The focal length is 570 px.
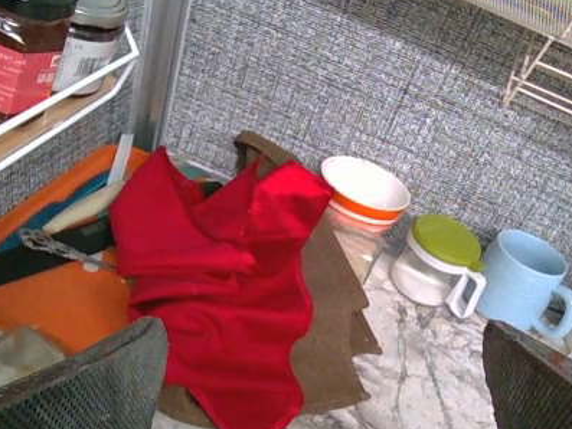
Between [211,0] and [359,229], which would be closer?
[359,229]

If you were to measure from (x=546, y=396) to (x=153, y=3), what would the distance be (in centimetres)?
64.9

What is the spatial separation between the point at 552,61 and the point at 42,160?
1.793 ft

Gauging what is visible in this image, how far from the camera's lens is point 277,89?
72.6 cm

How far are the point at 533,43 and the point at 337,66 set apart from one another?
8.77 inches

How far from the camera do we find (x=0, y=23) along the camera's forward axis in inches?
11.40

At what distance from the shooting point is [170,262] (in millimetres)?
506

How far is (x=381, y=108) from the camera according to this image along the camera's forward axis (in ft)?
2.31

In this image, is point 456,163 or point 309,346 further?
point 456,163

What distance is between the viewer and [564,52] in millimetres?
601

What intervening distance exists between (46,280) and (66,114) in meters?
0.20

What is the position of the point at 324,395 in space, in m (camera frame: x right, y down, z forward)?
(0.036, 0.166, 0.506)

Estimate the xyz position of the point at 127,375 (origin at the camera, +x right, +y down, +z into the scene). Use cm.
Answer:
(-3.4, 3.5, 12.3)

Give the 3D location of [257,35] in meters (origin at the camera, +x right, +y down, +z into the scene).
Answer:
(-0.033, -0.213, 0.699)

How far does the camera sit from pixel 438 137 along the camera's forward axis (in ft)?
2.30

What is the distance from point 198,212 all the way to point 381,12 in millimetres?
304

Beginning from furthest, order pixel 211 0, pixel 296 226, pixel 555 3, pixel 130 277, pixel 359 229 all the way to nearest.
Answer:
pixel 211 0, pixel 359 229, pixel 296 226, pixel 130 277, pixel 555 3

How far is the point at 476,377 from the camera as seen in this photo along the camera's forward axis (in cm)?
58.0

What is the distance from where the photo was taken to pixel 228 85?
74.0 cm

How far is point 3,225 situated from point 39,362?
181 millimetres

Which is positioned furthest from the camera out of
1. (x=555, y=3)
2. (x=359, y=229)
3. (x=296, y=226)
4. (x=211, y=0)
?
(x=211, y=0)

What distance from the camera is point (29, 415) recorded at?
0.09m

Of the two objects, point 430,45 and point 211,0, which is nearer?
point 430,45
